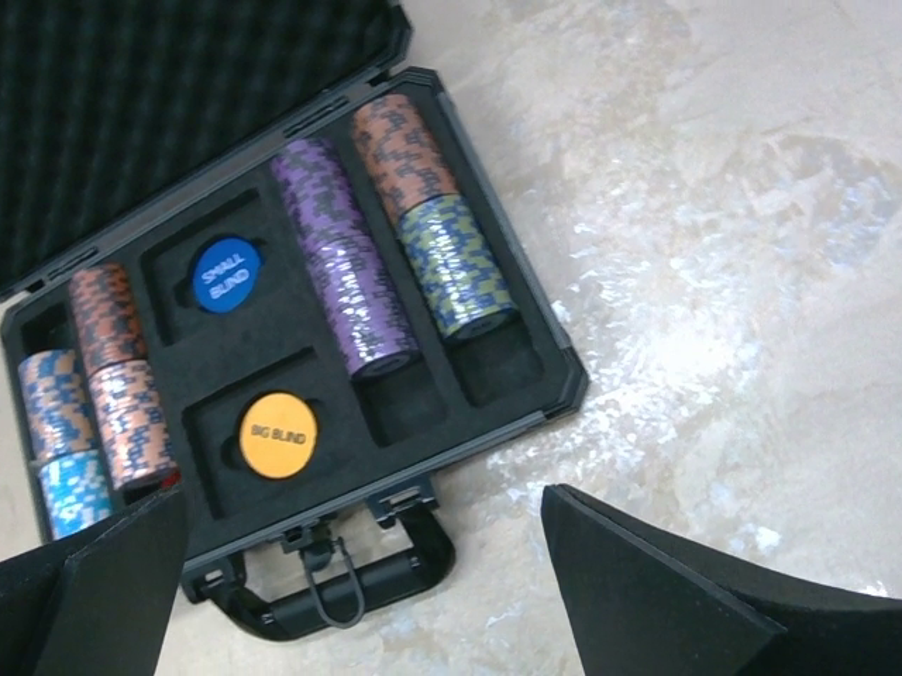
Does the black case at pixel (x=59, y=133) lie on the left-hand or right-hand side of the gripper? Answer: left
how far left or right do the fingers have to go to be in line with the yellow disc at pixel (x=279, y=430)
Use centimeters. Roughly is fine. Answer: 5 cm left
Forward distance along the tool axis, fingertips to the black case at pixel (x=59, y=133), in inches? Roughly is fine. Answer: 11 in
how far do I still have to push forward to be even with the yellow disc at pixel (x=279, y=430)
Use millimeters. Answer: 144 mm
